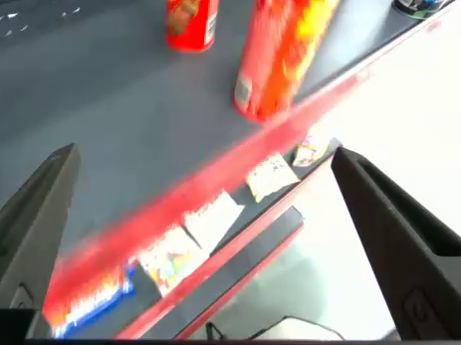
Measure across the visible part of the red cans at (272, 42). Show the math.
Real size ≈ 6.4 cm
Opposite edges: (249, 32), (311, 60)
Size in pixels = √((311 - 249)² + (60 - 32)²) = 68 px
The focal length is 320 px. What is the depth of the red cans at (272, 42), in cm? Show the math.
Depth = focal length · real size / size in pixels = 320 · 6.4 / 68 = 30.1 cm
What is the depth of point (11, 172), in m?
0.30
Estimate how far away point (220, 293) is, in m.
1.06
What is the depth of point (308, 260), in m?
1.25
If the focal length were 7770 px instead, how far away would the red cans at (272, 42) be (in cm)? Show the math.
Depth = focal length · real size / size in pixels = 7770 · 6.4 / 68 = 731.3 cm
